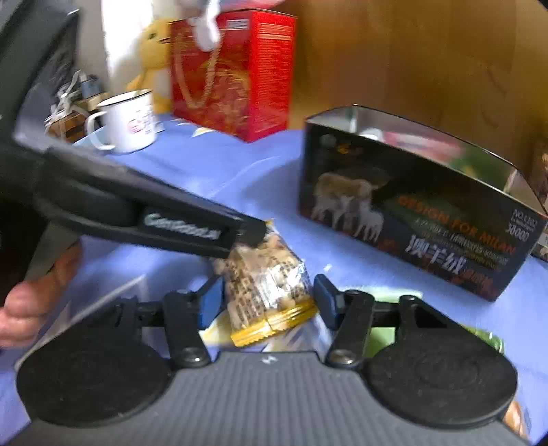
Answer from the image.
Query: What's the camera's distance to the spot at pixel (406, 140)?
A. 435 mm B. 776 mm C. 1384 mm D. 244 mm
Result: D. 244 mm
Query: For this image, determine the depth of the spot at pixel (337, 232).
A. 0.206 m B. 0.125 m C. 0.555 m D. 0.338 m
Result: A. 0.206 m
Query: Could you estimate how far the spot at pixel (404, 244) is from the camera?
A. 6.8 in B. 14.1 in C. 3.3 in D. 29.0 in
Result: A. 6.8 in
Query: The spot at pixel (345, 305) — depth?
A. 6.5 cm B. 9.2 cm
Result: B. 9.2 cm
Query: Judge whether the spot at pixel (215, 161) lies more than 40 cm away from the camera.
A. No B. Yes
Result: A. No
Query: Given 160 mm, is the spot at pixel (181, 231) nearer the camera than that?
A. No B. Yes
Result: B. Yes
